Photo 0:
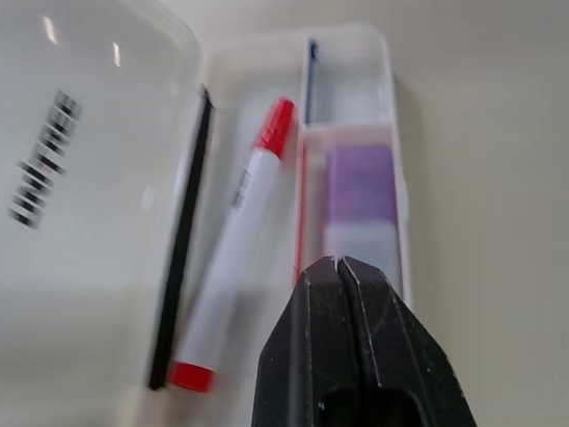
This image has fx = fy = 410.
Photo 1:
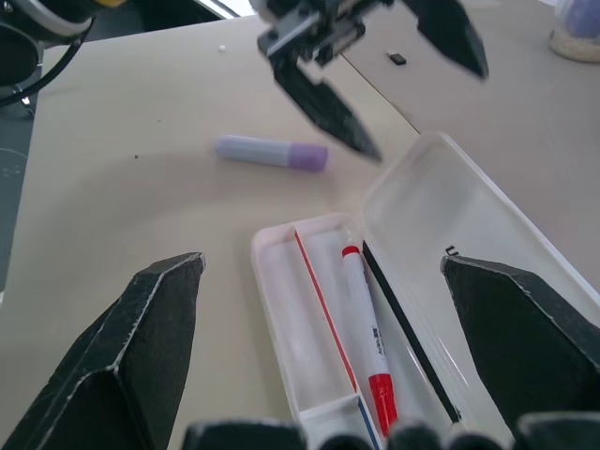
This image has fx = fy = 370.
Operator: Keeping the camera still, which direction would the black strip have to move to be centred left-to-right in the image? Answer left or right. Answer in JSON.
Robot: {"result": "left"}
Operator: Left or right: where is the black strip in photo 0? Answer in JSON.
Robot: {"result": "left"}
